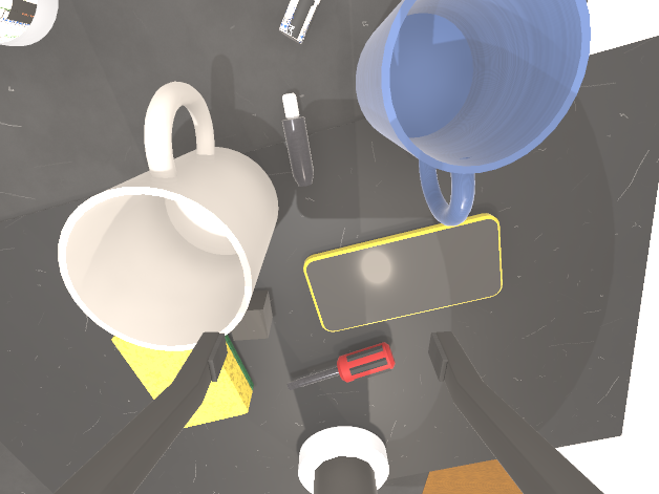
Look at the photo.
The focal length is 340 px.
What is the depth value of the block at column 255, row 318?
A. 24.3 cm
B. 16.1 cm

A

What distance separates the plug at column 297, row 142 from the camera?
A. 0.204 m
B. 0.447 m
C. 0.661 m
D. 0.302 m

A

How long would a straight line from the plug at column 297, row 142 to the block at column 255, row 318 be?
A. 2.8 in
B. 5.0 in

B

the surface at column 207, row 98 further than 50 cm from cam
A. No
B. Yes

A

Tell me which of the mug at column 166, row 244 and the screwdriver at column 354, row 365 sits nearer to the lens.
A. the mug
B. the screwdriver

A

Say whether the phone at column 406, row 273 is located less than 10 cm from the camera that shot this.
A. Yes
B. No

B

